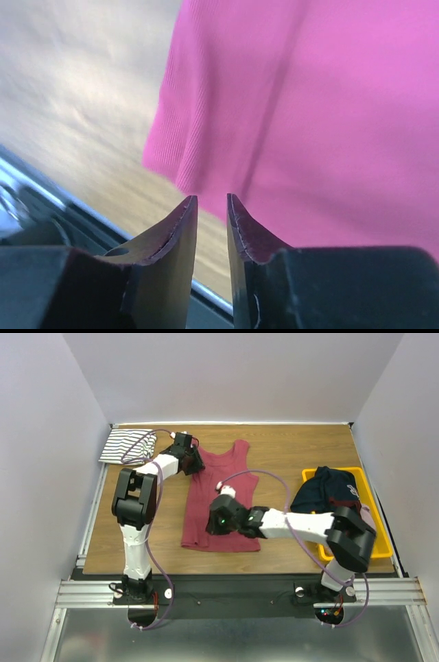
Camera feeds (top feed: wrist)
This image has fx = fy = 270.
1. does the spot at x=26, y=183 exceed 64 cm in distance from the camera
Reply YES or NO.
NO.
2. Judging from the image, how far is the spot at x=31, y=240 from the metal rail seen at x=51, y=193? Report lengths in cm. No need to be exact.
7 cm.
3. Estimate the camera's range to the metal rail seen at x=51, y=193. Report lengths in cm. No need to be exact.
35 cm.
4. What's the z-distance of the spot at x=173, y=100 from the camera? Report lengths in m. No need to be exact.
0.23 m.
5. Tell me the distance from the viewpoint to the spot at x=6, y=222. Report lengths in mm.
417 mm.
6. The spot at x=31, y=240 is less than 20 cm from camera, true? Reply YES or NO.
NO.
